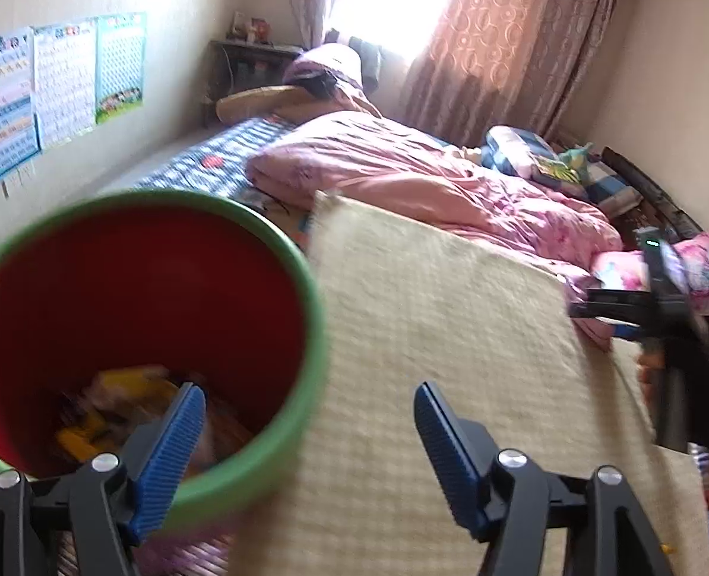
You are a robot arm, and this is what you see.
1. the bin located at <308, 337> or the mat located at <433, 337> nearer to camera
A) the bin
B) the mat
A)
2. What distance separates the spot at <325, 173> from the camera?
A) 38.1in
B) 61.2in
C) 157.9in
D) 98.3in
A)
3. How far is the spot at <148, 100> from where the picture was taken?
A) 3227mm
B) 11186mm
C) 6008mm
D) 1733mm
D)
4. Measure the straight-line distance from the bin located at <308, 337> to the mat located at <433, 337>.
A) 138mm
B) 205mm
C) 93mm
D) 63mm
A)
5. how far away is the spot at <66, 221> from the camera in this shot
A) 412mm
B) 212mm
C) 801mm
B)
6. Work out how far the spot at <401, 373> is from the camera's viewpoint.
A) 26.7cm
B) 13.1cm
A)
